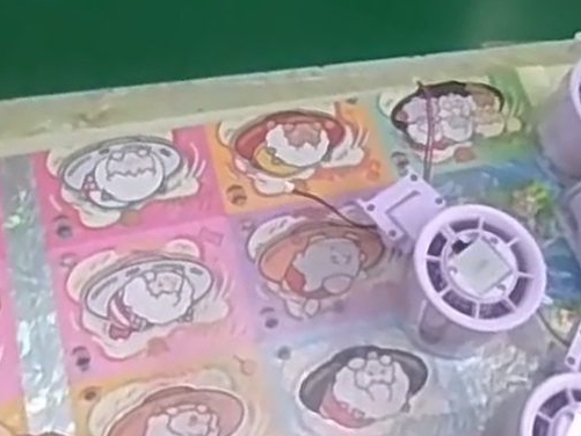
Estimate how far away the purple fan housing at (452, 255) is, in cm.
43.9
